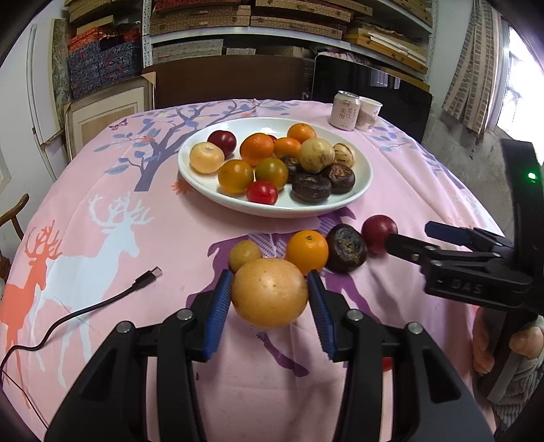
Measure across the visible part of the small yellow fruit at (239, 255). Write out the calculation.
True size ~ 2.7 cm
Edges: (228, 262), (257, 245)
Apparent size = sqrt((257 - 228)**2 + (262 - 245)**2) = 34 px
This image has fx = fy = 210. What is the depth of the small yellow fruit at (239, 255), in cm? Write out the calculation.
Depth = focal length * true size / apparent size = 210 * 2.7 / 34 = 16.7 cm
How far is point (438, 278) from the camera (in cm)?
9.2
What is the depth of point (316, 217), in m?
0.224
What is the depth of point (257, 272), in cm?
10.9
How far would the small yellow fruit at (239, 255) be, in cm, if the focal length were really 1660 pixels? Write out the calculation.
Depth = focal length * true size / apparent size = 1660 * 2.7 / 34 = 131.8 cm
